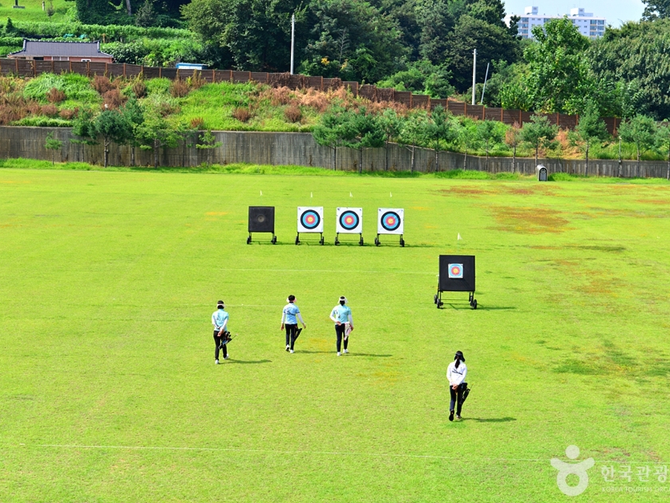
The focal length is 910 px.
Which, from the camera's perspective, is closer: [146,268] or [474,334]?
[474,334]

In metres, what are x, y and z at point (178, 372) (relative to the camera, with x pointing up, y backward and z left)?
(-3.78, -28.29, 4.89)

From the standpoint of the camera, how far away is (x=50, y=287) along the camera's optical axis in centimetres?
4040

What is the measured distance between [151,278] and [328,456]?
23.0 meters

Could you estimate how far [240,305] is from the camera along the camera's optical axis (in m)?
37.8

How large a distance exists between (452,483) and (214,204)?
5285cm

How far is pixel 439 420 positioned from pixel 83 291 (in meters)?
20.8

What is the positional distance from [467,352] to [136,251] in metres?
24.5

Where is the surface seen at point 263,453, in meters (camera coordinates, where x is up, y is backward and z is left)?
(-4.89, -21.95, 1.74)

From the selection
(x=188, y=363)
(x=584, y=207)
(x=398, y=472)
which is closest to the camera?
(x=398, y=472)

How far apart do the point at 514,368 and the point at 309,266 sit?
1888 cm

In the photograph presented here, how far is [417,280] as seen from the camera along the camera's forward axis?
43.8 m

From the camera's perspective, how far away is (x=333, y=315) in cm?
3017

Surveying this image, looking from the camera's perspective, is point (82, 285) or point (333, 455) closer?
point (333, 455)

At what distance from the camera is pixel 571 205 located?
77.5 m

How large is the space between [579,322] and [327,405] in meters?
14.9

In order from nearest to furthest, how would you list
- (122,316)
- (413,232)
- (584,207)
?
(122,316) < (413,232) < (584,207)

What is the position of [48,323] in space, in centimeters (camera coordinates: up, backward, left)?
(-271, -3408, 1078)

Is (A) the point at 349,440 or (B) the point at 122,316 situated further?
(B) the point at 122,316

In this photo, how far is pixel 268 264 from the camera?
47.2 meters

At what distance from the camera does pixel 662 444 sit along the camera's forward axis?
23023 mm

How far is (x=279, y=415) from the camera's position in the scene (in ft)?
80.4

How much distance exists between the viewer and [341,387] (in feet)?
89.4
